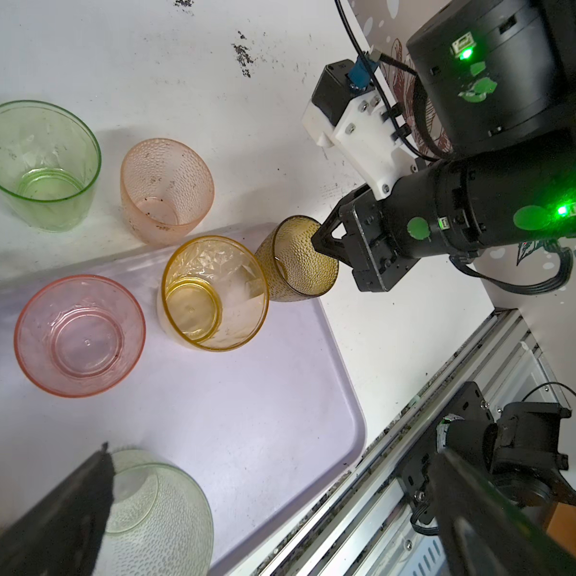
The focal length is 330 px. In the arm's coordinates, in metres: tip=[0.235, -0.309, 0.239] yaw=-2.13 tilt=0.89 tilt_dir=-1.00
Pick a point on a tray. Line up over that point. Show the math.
Tray: pixel (251, 414)
Going straight down, the gripper lands at: (147, 418)
Offset right in the image ≈ 0.099 m
Offset up in the image ≈ 0.000 m
Image right, in the arm's axes = (cos(yaw), sin(yaw)) = (cos(-2.13), sin(-2.13)) = (-0.531, -0.848)
Image up, in the arm's axes = (-sin(yaw), cos(yaw)) = (0.848, -0.531)
Move = offset right × image right + offset up × image up = 0.099 × (-0.531, -0.848) + 0.000 × (0.848, -0.531) = (-0.053, -0.084) m
New position = tip + move = (0.235, -0.309) + (-0.053, -0.084) = (0.182, -0.393) m
Distance to move = √((-0.053)² + (-0.084)²) = 0.099 m
Lined up before the move (within 0.02 m)? 0.099 ≥ 0.02, so no
